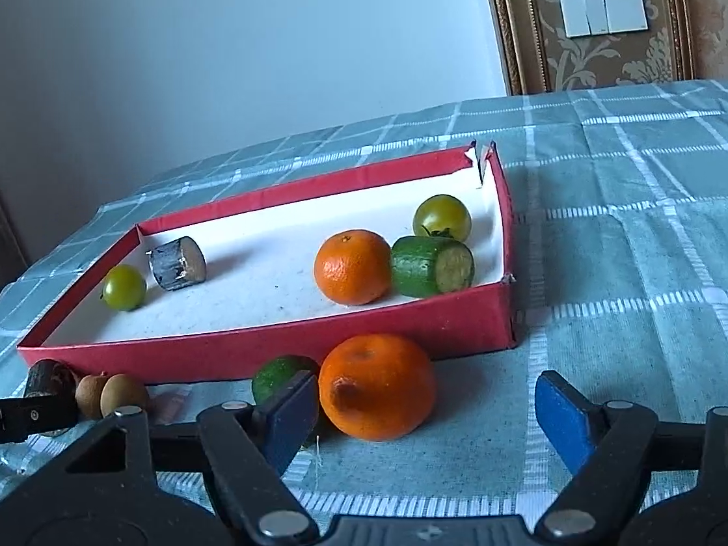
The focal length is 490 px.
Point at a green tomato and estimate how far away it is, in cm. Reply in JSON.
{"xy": [441, 216], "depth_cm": 27.5}
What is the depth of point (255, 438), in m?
0.093
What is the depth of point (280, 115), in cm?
86.9
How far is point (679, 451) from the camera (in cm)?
8.1
